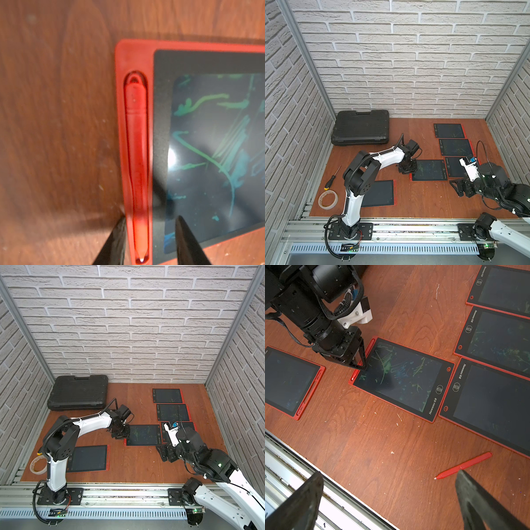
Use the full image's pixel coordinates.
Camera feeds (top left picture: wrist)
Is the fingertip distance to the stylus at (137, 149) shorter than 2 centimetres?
no
